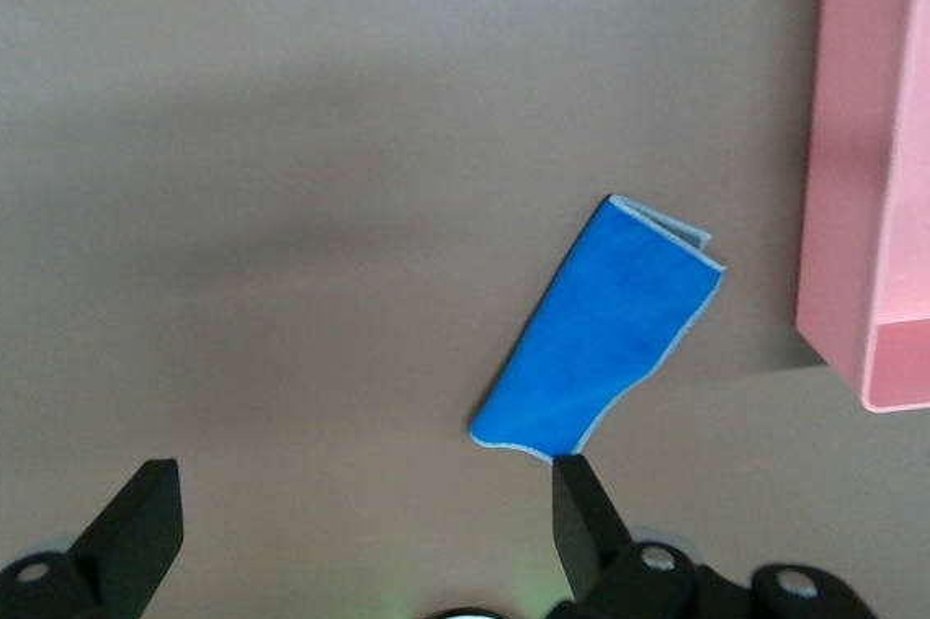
Operator: Which has the larger distance to the camera, the pink bin or the blue cloth?
Robot: The blue cloth
Operator: Length of the blue cloth in mm?
Robot: 245 mm
